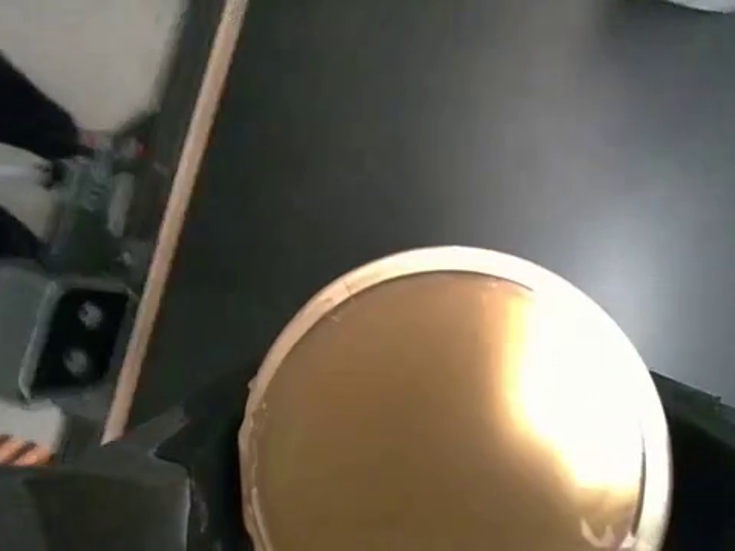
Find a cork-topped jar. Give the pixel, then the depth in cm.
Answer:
(455,401), 6.5 cm

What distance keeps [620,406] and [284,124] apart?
0.18 meters

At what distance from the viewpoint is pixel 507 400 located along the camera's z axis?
0.06 m

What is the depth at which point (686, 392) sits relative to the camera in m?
0.07

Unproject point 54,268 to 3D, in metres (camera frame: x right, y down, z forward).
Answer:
(-0.108, -0.002, 0.173)

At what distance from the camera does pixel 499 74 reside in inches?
7.94

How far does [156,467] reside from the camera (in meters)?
0.06

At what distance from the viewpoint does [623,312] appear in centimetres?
18.7

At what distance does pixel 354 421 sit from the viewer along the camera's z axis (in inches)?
2.65

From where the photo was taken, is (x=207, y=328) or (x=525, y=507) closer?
(x=525, y=507)

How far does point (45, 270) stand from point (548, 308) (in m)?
0.17

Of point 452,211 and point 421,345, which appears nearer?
point 421,345

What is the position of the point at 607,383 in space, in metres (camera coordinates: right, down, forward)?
(0.032, 0.014, 0.064)

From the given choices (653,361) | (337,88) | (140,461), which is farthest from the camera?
(337,88)

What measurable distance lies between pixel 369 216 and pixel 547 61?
0.318 feet

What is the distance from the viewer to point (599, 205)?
0.629ft

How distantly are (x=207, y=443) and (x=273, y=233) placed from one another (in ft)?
0.49

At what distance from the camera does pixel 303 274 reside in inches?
8.17
